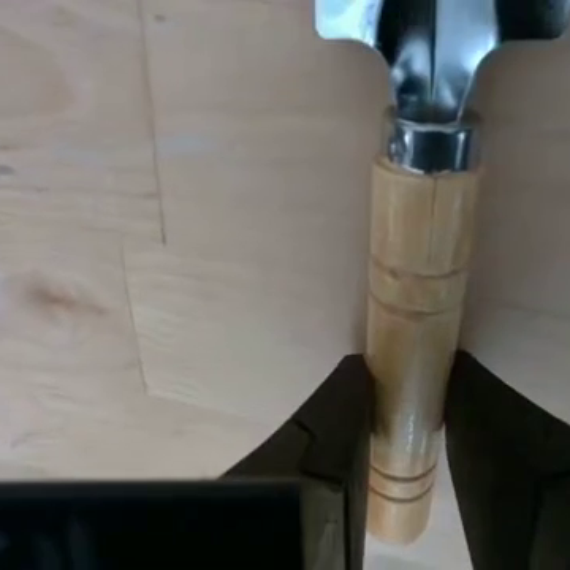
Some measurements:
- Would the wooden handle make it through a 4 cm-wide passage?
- Yes
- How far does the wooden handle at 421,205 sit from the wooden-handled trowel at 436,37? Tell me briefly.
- I get 2.4 cm.
